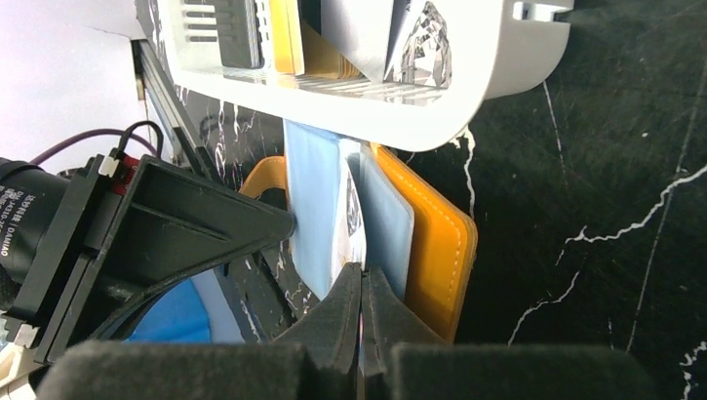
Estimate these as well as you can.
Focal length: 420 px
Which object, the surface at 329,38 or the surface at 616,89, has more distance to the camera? The surface at 329,38 is more distant.
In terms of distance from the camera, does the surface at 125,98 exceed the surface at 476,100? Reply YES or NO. YES
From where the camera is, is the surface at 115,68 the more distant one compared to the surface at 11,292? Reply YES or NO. YES
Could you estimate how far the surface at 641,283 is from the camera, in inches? 3.7 inches or so.
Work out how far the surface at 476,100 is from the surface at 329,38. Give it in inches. Somewhere around 3.8 inches.
